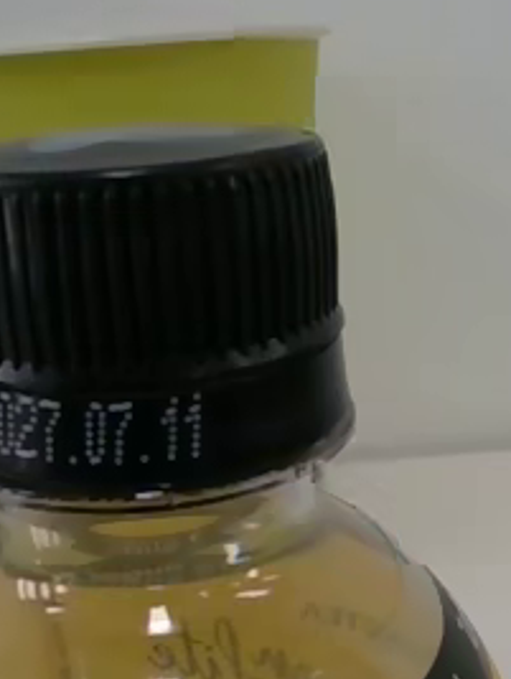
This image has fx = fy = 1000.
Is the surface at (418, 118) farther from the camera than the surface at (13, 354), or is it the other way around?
surface at (418, 118)
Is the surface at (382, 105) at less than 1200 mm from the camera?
yes
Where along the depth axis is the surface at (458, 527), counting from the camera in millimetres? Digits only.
478
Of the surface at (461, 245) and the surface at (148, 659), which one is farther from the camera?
surface at (461, 245)
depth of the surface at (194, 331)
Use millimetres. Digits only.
90
